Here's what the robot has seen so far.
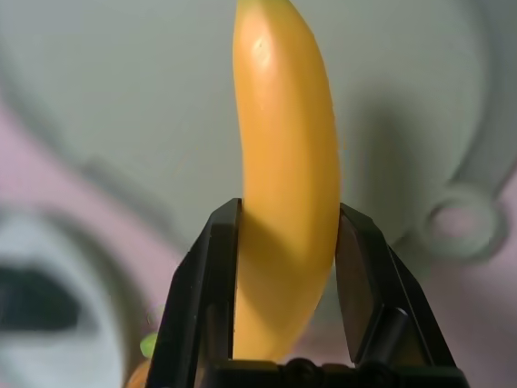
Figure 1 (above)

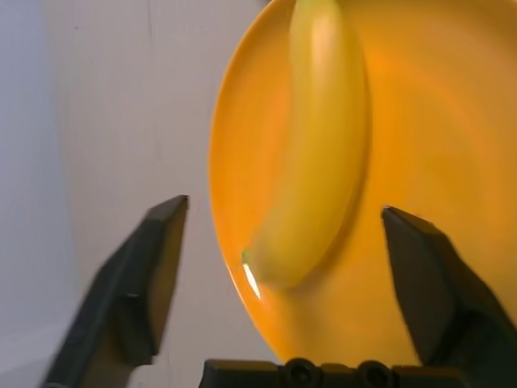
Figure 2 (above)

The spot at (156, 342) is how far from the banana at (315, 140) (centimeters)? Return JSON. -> {"estimate_cm": 9.6}
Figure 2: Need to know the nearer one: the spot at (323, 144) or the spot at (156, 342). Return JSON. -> {"estimate": "spot at (156, 342)"}
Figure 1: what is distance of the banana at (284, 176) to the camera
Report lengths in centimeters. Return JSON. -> {"estimate_cm": 10.4}
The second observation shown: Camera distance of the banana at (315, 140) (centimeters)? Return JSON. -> {"estimate_cm": 14.8}
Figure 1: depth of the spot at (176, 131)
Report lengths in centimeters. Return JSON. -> {"estimate_cm": 20.6}
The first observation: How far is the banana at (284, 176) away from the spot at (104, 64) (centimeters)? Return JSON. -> {"estimate_cm": 16.7}
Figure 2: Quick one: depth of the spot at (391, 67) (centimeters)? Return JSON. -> {"estimate_cm": 13.9}
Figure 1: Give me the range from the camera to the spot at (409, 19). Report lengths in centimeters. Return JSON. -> {"estimate_cm": 14.6}
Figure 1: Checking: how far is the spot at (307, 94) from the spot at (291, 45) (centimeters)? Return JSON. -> {"estimate_cm": 1.3}
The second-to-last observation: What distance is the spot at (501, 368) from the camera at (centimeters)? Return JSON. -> {"estimate_cm": 16.7}
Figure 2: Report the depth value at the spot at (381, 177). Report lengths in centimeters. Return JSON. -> {"estimate_cm": 15.4}
